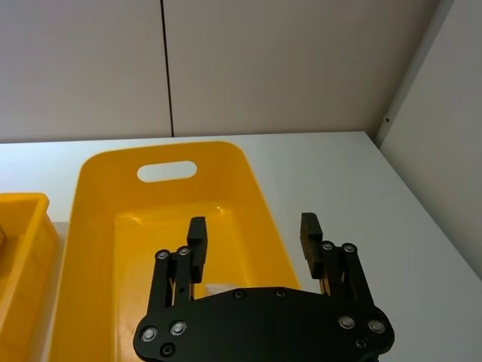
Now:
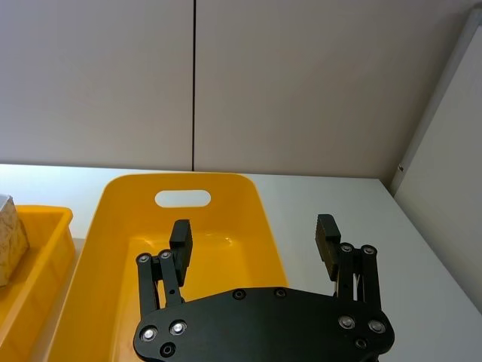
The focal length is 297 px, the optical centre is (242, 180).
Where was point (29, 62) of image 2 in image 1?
out of view
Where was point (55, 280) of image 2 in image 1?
[41, 270]
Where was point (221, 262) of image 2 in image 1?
[214, 232]
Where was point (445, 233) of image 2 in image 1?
[431, 183]
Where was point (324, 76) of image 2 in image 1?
[308, 24]
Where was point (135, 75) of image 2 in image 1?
[96, 33]
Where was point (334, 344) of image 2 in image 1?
on the gripper
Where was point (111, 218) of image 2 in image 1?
[93, 200]
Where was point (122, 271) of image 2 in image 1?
[112, 253]
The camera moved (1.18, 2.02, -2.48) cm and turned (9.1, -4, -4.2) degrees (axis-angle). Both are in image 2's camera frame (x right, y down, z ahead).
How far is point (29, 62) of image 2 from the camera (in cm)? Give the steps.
Match in image 1: out of view, so can't triangulate
Depth by eye ≈ 46.4 cm
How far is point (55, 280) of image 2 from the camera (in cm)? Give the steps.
Match in image 1: (41, 270)
Lens distortion: small
Corrected for the turn = (41, 270) rotated by (-9.1, 4, 4.2) degrees = (52, 304)
Parallax in y = 304 − 280 = 24 px
Pixels from centre = 304 − 180 = 124 px
Depth = (focal length × move down − pixels from centre × move ahead) ÷ parallax = (297 × 2.02 − 124 × (-2.48)) ÷ 24 = (599.94 − (-307.52)) ÷ 24 = 907.46 ÷ 24 = 37.8 cm
